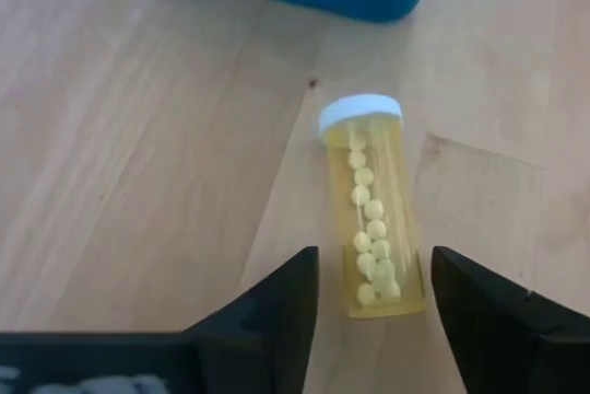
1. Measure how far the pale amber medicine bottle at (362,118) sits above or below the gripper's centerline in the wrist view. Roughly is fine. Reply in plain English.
Shift 4 centimetres up to line up.
